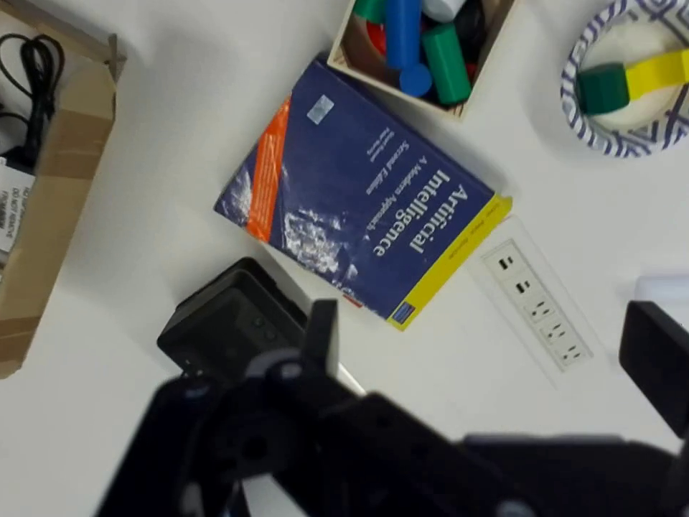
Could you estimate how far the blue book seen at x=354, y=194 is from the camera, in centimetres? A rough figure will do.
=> 53 centimetres
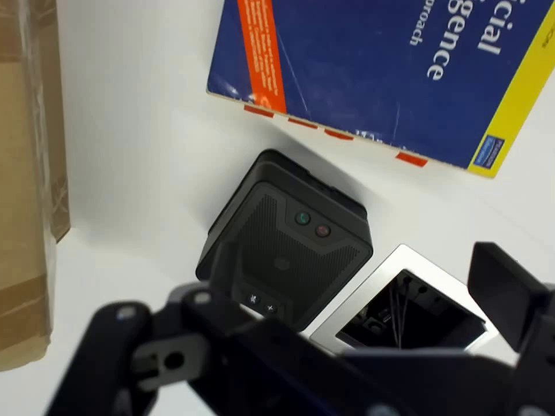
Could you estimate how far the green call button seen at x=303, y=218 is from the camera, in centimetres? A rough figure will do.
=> 34 centimetres
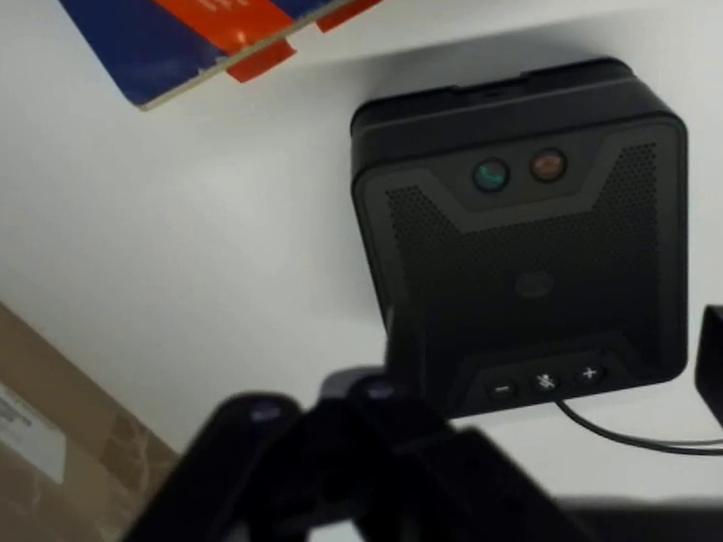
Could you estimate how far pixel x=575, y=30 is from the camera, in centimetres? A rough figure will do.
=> 28 centimetres
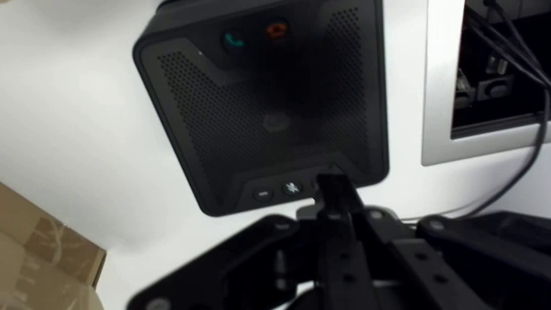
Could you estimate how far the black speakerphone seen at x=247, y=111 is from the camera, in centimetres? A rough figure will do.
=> 19 centimetres
